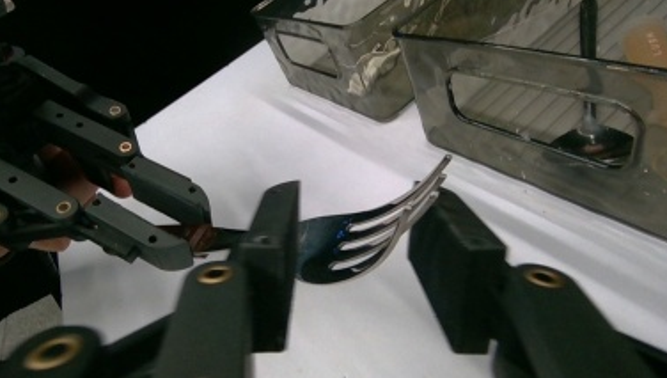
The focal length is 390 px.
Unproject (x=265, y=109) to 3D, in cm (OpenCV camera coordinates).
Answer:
(-6.6, -7.7, 36.9)

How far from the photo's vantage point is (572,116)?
0.21 m

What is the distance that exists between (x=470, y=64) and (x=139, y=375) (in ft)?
0.55

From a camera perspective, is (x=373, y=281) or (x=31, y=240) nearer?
(x=31, y=240)

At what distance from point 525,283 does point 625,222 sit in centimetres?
13.2

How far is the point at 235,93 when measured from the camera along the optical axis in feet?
1.39

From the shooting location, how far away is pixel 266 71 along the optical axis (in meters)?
0.43

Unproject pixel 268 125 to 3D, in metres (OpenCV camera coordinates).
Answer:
(-0.058, -0.058, 0.344)

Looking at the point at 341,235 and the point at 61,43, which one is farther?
the point at 61,43

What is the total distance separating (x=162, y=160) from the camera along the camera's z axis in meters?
0.38

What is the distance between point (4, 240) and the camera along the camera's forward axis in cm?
13.7

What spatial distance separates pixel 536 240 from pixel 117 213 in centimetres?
17.7

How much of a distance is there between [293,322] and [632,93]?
0.548 feet

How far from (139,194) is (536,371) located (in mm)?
157

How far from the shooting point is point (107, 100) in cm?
17.5

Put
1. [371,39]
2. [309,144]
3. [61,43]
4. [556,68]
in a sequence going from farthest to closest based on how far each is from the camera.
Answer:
[61,43], [309,144], [371,39], [556,68]

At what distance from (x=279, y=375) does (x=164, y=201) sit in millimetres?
96

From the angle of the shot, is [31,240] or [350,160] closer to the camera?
[31,240]

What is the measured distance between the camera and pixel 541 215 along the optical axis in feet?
0.60

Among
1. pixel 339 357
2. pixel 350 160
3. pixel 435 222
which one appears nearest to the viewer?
pixel 435 222

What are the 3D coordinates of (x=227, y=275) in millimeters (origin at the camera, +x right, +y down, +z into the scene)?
(-19, 15, 68)

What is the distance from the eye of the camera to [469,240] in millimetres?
76

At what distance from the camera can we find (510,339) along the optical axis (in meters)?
0.07
